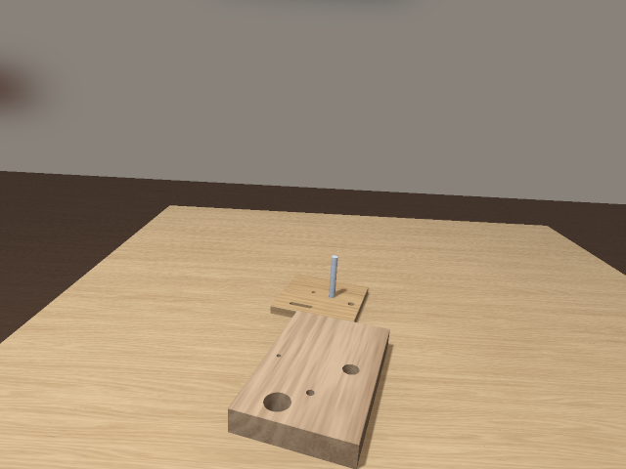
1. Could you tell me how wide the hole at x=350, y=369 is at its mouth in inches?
0.6 in
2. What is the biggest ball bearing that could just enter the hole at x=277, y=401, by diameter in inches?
0.9 in
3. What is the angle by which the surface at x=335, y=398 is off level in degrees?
0°
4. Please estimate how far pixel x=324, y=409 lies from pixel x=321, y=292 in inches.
8.7 in
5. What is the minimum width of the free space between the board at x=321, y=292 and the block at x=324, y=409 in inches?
0.8 in
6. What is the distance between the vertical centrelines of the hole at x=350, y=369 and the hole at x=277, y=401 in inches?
3.0 in
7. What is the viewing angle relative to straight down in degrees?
71°
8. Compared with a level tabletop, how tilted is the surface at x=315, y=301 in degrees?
1°
